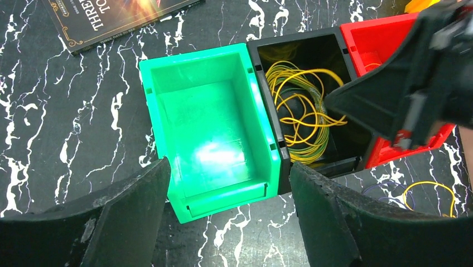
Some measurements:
Prompt: Moving the gripper left: does that take it away from the green bin at pixel 212,133? Yes or no?
Response: No

Prompt: Would the book at pixel 117,16 be close enough for the gripper fingertips to reach if they can move at most 0.1 metres in a straight line? Yes or no?
Response: No

Prompt: quick one: in the image, would the green bin at pixel 212,133 go down or up to get to the book at pixel 117,16?
Response: Up

